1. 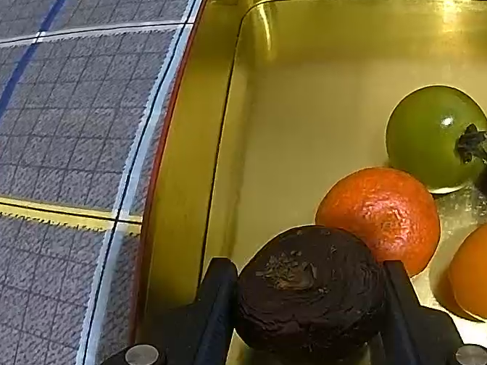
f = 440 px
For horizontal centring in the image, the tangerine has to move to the left.
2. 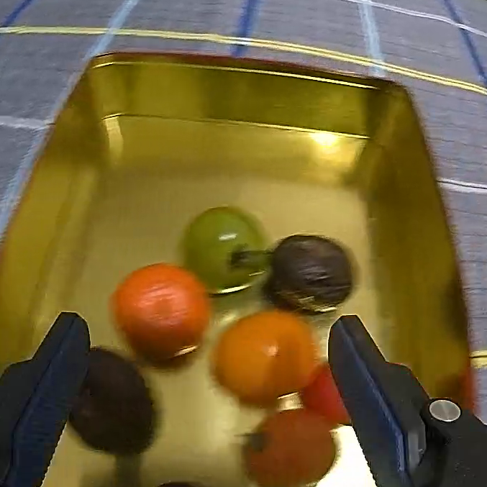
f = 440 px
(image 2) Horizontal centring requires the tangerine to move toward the right.
